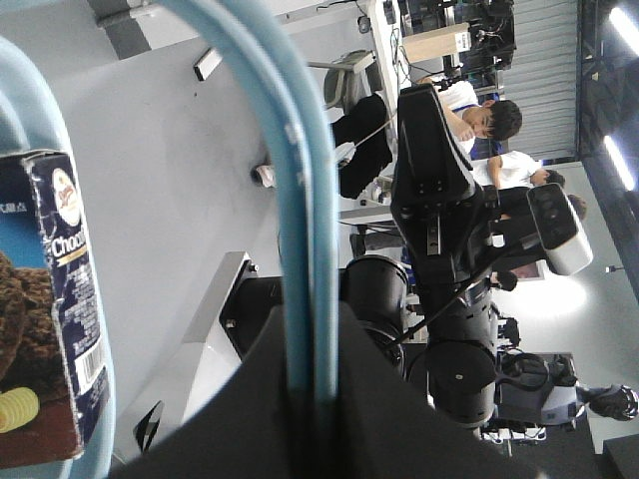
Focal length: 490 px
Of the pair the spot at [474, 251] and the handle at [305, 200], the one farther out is the spot at [474, 251].
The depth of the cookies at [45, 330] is 18.8cm.
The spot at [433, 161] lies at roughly 33.6cm from the camera.
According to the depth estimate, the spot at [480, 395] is 43.2cm from the camera.
